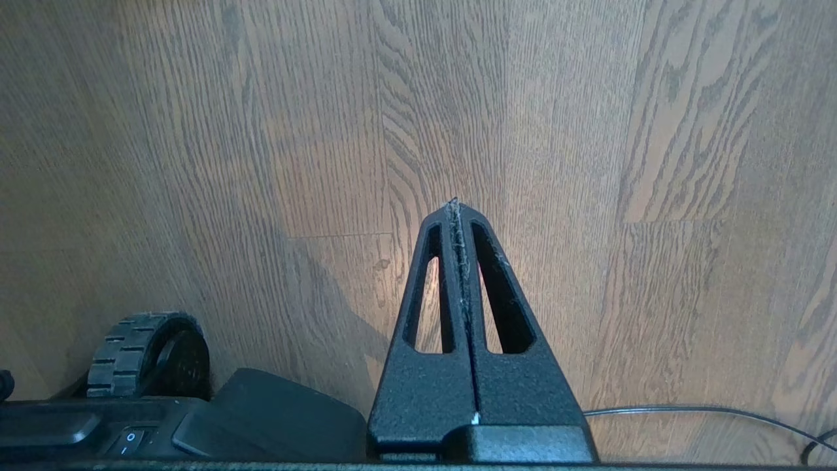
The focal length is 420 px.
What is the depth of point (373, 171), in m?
0.449
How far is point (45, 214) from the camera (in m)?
0.481
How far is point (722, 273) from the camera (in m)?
0.484
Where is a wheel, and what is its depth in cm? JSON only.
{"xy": [152, 354], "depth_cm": 44.0}
